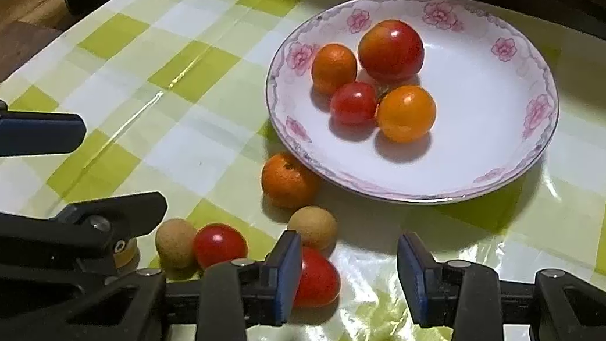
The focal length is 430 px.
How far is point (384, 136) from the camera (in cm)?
26.7
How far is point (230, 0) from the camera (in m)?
0.377
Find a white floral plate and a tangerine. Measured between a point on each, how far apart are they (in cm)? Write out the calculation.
White floral plate: pixel (508, 146), depth ~ 24.7 cm
Tangerine: pixel (288, 179), depth ~ 22.9 cm
Offset in the image plane ~ 12.9 cm
Depth offset = 24.7 - 22.9 = 1.8 cm
Distance = sqrt(offset in the image plane**2 + depth offset**2) = sqrt(12.9**2 + 1.8**2) = 13.0 cm
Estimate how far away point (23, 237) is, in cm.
8.9
